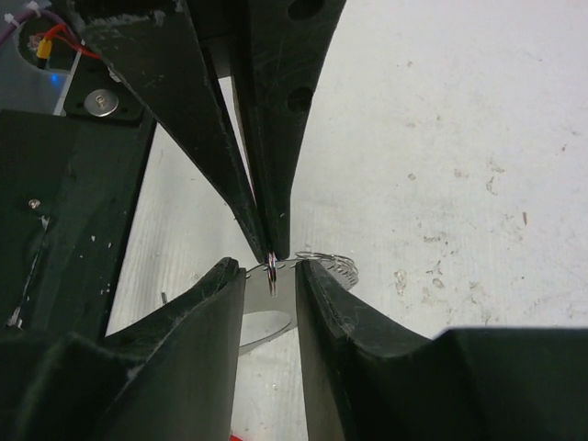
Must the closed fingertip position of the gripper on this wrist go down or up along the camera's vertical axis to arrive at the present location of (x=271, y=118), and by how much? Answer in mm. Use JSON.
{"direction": "up", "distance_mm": 47}

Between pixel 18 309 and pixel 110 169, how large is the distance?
0.130 meters

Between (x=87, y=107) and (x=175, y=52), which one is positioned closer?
(x=175, y=52)

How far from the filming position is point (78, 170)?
0.332m

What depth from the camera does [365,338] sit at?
0.250 feet

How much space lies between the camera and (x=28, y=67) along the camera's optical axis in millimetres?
364

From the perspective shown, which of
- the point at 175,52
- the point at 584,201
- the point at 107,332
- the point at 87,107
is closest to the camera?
the point at 175,52

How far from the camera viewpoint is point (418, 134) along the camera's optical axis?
1.291 ft

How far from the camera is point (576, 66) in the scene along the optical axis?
1.482 feet

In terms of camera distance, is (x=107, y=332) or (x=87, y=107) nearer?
(x=107, y=332)

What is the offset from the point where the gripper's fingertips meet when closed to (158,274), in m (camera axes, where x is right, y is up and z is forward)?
(-0.098, -0.025, 0.162)

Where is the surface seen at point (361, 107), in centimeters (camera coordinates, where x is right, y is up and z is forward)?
(6.6, 11.2, 39.7)

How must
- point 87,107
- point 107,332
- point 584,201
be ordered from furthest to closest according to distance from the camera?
point 584,201
point 87,107
point 107,332

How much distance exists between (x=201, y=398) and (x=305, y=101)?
0.080 meters

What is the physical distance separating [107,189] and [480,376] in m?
0.347

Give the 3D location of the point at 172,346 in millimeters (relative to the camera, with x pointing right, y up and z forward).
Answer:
(-22, -22, 70)

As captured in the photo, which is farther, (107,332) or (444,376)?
(107,332)

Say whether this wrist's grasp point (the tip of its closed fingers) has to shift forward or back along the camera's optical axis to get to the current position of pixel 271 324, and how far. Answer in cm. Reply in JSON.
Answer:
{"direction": "forward", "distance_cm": 15.8}

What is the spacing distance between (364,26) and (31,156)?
35.8cm

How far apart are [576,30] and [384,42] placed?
23.6 centimetres

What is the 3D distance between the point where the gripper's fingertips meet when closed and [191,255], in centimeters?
18.7

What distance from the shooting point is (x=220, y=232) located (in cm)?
33.1

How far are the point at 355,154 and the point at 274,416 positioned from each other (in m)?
0.233

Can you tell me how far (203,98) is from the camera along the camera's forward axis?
101 millimetres

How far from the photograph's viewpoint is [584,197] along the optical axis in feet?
1.277

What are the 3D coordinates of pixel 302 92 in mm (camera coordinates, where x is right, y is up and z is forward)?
(2, 35, 110)

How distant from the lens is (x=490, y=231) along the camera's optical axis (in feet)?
1.192
